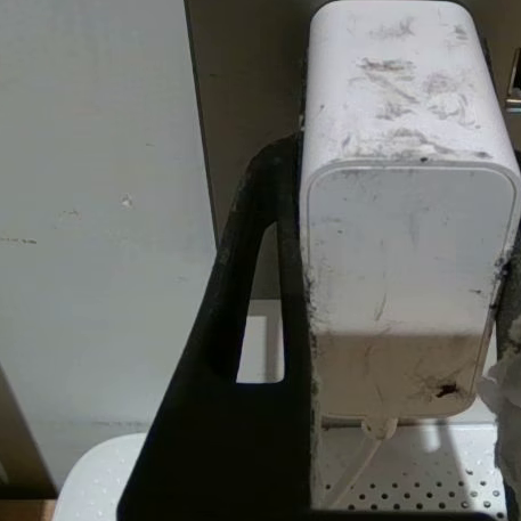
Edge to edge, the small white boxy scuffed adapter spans three centimetres.
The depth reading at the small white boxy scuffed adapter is ten centimetres.
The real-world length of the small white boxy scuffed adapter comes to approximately seven centimetres.
